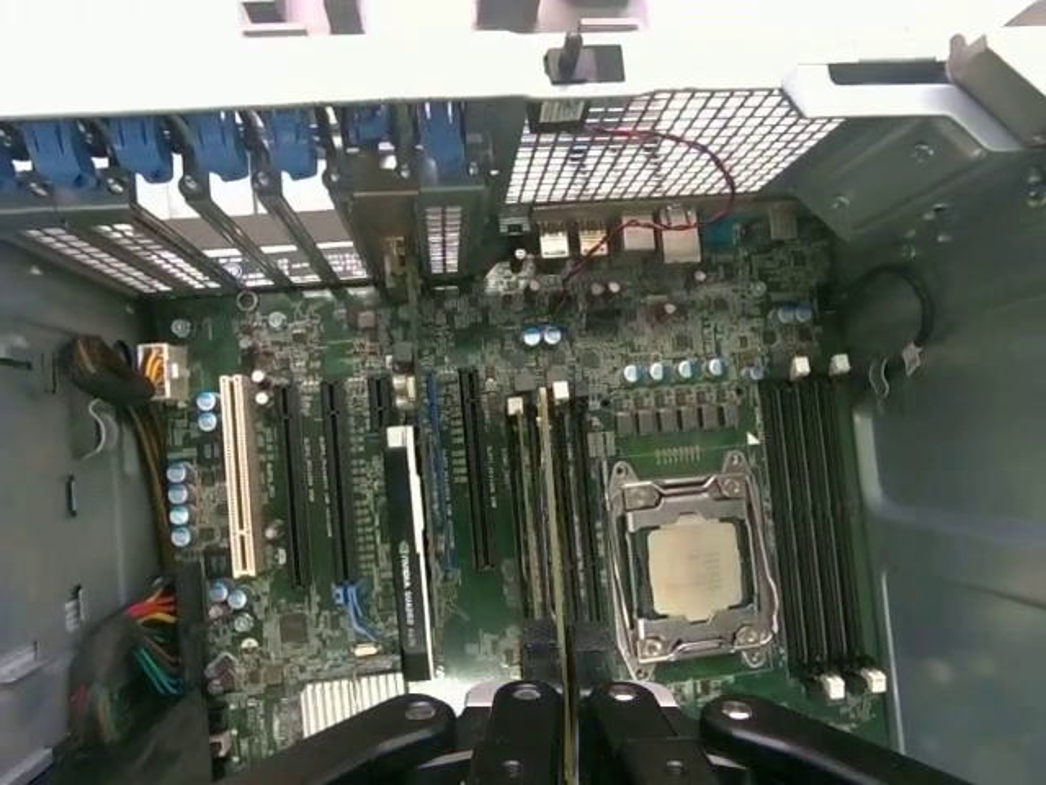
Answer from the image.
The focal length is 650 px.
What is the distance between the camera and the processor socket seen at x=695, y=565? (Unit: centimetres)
29.8 cm or so.

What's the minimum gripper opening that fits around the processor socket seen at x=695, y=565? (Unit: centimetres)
roughly 7.3 cm

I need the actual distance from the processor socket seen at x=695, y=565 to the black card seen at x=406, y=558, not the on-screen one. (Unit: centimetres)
Roughly 14.3 cm.

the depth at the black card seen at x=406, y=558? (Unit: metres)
About 0.224 m.

